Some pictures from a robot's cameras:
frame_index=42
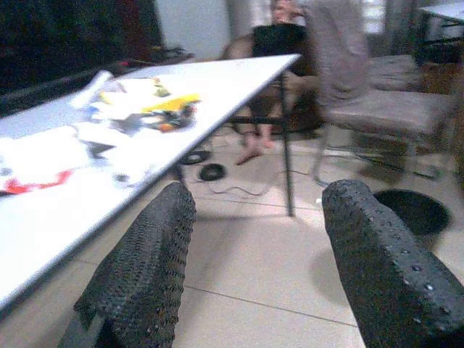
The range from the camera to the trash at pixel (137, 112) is twenty inches.
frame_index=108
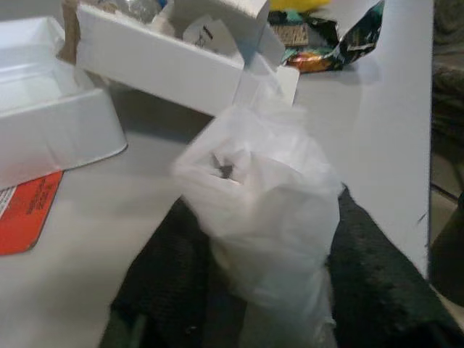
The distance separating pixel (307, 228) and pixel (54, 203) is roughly four inches.
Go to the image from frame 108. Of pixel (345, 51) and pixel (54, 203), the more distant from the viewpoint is pixel (345, 51).
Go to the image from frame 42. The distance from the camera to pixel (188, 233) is four inches.
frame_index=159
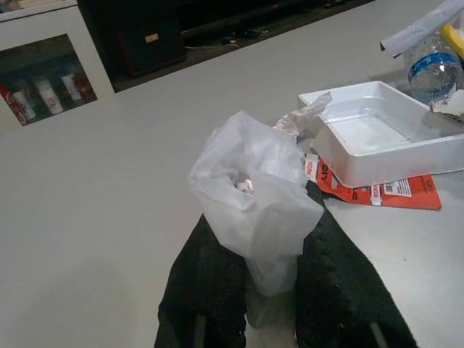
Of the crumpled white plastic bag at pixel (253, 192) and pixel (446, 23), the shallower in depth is the crumpled white plastic bag at pixel (253, 192).
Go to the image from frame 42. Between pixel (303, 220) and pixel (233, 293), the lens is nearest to pixel (233, 293).
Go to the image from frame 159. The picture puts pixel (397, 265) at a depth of seven inches.
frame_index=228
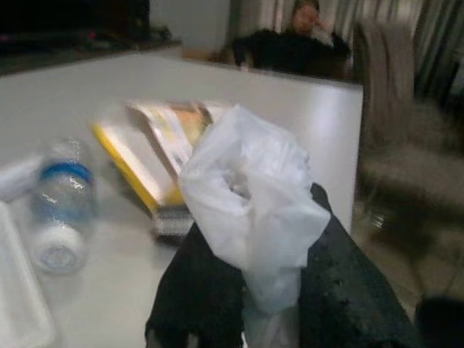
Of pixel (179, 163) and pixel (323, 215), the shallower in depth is pixel (323, 215).
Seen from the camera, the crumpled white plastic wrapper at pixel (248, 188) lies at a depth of three inches.
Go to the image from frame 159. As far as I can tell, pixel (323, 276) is two inches from the camera.
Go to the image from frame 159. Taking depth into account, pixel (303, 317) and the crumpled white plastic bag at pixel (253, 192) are one inch apart.
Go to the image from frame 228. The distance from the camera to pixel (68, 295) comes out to nine inches.
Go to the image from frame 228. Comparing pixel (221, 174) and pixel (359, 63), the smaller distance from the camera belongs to pixel (221, 174).
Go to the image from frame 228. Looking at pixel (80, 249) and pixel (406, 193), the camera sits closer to pixel (80, 249).
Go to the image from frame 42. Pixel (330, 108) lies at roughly fifty inches from the camera.
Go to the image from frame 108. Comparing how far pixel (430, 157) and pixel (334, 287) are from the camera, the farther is pixel (430, 157).
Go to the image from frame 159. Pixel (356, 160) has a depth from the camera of nine inches.
